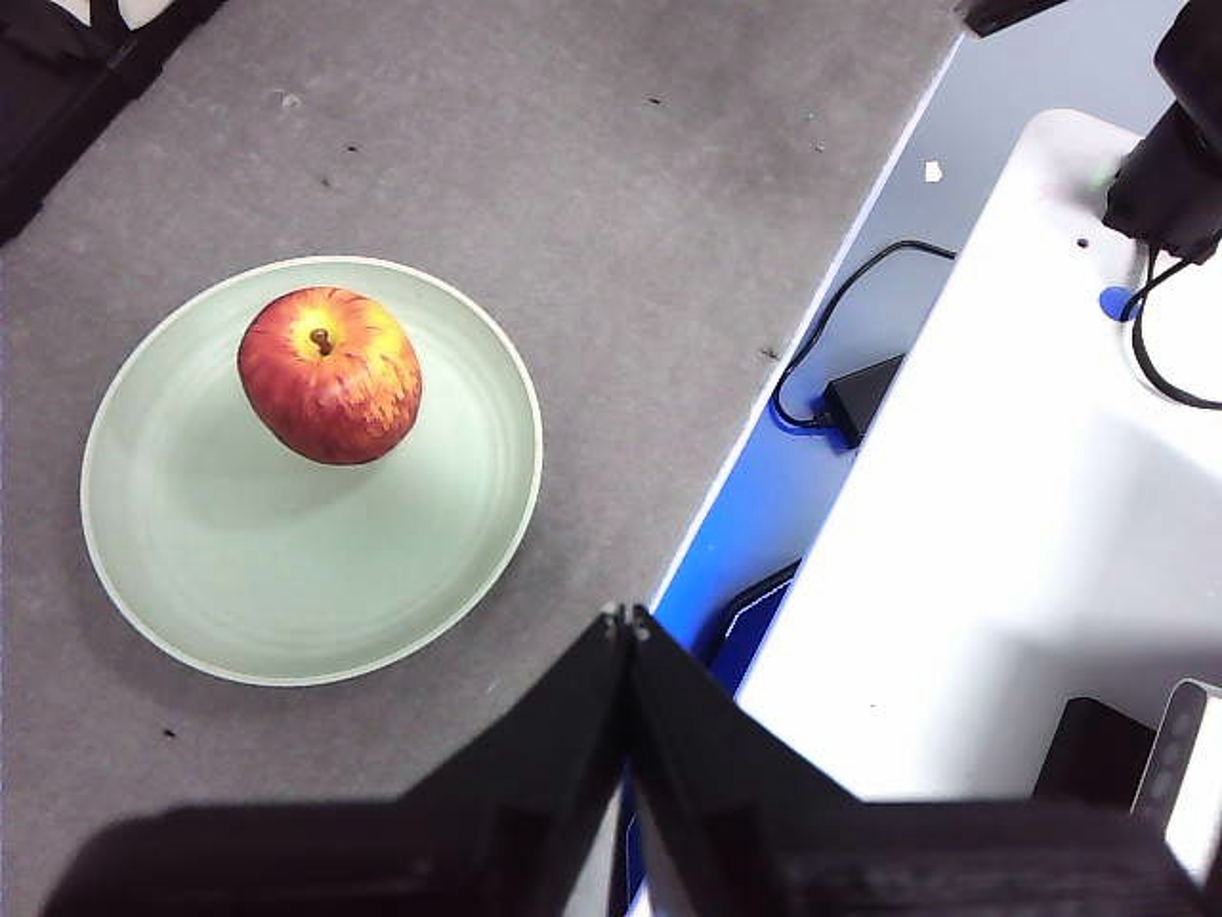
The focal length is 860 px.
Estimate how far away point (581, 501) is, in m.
0.410
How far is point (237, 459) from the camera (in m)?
0.406
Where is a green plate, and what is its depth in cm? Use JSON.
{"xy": [273, 568], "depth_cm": 38.9}
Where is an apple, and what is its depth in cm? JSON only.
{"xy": [329, 367], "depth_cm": 34.3}
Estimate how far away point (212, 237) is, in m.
0.454
